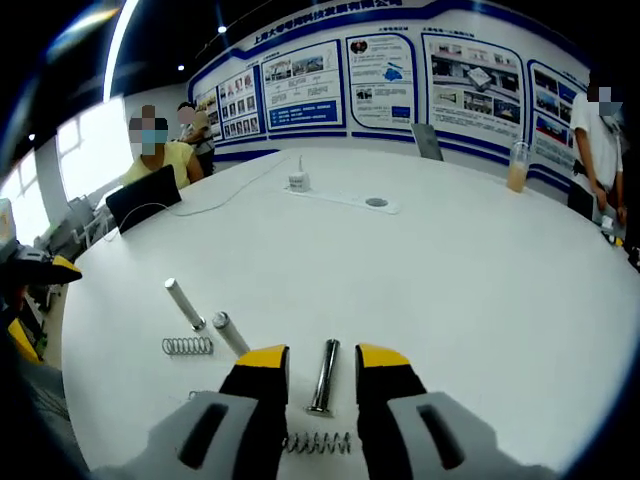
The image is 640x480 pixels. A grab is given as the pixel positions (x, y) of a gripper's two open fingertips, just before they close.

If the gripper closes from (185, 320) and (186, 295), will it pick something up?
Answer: Yes

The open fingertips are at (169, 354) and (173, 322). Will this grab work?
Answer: No

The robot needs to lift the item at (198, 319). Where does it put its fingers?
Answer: [[184, 320], [188, 294]]

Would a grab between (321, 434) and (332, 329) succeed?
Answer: Yes

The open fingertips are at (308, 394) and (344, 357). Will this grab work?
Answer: No

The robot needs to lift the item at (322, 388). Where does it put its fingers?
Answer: [[305, 372], [349, 381]]

